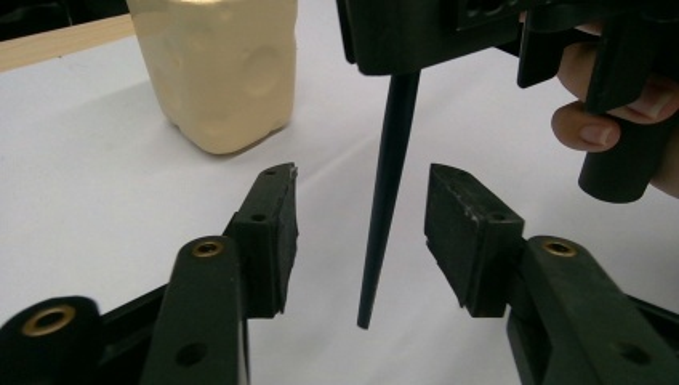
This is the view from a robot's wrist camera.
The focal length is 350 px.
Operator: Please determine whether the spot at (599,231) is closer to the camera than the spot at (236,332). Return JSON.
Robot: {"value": false}
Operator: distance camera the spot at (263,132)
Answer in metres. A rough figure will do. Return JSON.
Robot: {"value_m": 0.26}
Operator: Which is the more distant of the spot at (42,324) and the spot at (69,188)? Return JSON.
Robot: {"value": "spot at (69,188)"}
